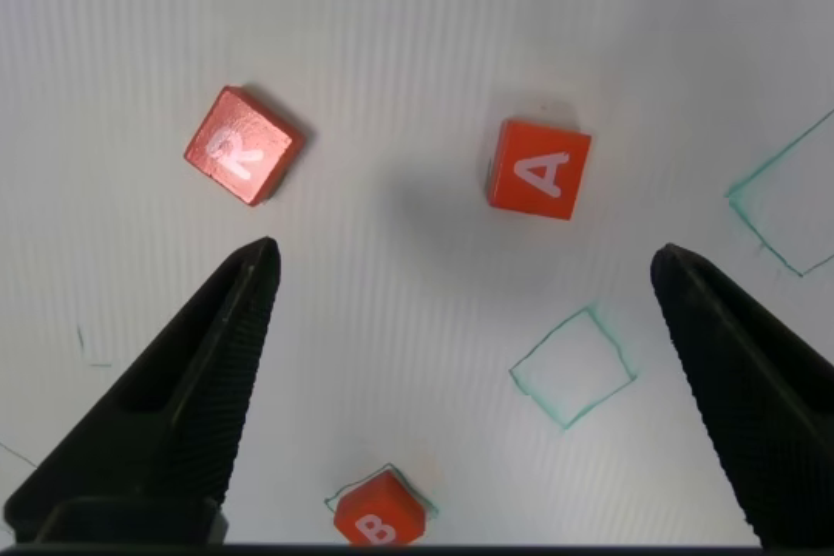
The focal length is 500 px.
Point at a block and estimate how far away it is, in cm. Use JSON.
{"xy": [244, 145], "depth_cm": 17.0}
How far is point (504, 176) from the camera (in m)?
0.169
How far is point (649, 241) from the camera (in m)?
0.190
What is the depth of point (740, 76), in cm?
17.1
